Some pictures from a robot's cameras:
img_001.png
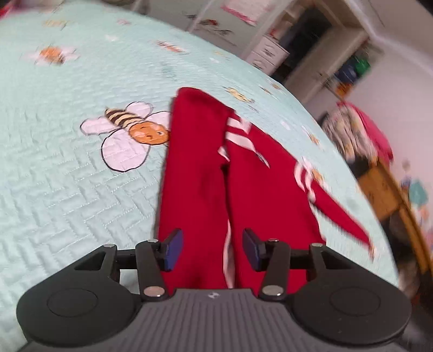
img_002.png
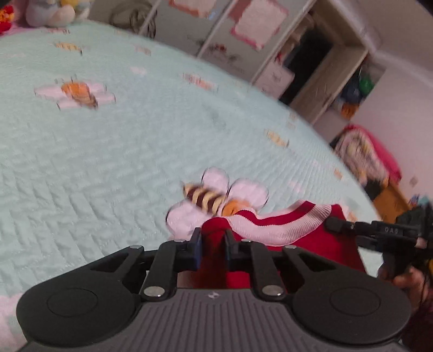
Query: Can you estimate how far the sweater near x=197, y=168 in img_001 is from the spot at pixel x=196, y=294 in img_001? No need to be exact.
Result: Looks like 0.24 meters.
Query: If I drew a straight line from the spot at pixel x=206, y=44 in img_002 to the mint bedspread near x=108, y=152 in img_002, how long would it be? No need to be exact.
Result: ~2.11 meters
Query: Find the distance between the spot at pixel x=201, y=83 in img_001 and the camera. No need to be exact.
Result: Roughly 0.55 meters.
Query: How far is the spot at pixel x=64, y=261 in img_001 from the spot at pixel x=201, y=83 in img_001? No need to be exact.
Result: Roughly 0.57 meters in a straight line.
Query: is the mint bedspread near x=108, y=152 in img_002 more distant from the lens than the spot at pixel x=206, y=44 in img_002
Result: no
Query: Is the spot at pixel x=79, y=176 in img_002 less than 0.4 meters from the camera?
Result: yes
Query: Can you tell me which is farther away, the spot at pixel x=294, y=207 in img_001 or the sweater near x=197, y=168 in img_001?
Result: the spot at pixel x=294, y=207 in img_001
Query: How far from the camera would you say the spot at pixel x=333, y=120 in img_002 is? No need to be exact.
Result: It's about 2.42 meters away.
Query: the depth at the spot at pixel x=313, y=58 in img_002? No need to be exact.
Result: Close to 2.80 meters.
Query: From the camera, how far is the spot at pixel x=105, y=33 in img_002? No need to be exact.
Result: Close to 0.69 meters.
